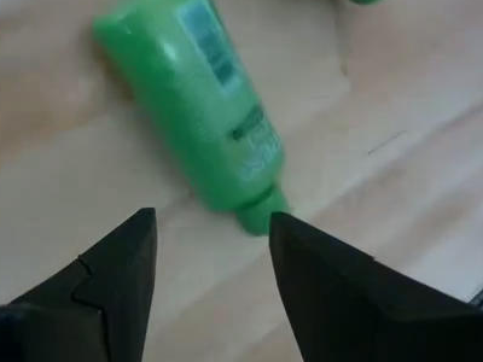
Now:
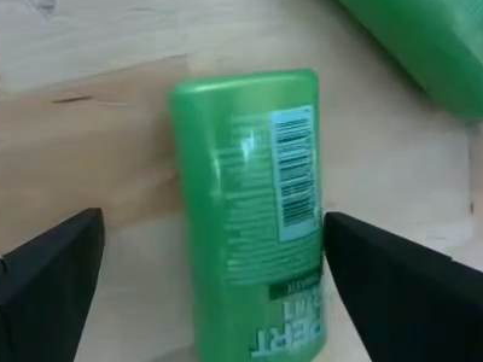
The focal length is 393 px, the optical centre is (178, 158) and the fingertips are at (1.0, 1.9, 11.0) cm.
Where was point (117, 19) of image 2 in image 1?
out of view
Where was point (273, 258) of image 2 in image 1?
[226, 112]
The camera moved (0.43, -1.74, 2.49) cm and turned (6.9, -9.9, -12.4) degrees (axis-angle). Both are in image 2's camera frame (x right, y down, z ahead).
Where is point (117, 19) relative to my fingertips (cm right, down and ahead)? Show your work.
Same point in image 1: out of view, so can't triangulate
Depth by eye ≈ 10.3 cm
Right of the camera = (x − centre x) × depth / focal length = (117 − 178) × 10.3 / 393 = -1.6 cm
Down from the camera = (y − centre y) × depth / focal length = (19 − 158) × 10.3 / 393 = -3.6 cm
From the fingertips = (right, down, depth) − fingertips = (-1.6, -3.6, 10.3) − (1.0, 1.9, 11.0) = (-2.6, -5.5, -0.7) cm
Would closing now pinch that exact spot? no
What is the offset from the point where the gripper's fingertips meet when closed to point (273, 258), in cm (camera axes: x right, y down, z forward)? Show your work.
Same point in image 1: (226, 112)
Lens distortion: small
With the camera's turn undone = (226, 112) rotated by (-6.9, 9.9, 12.4) degrees = (300, 178)
Disparity in y = 178 − 258 = -80 px
Pixels from centre = 178 − 158 = 20 px
Depth = (focal length × move down − pixels from centre × move ahead) / disparity = (393 × (-1.74) − 20 × 2.49) / (-80) = (-683.82 − 49.8) / (-80) = -733.62 / (-80) = 9.2 cm
Right of the camera = (x − centre x) × depth / focal length = (273 − 178) × 9.2 / 393 = 2.2 cm
Down from the camera = (y − centre y) × depth / focal length = (258 − 158) × 9.2 / 393 = 2.3 cm
From the fingertips = (right, down, depth) − fingertips = (2.2, 2.3, 9.2) − (1.0, 1.9, 11.0) = (1.2, 0.4, -1.8) cm
Would closing now pinch that exact spot? yes
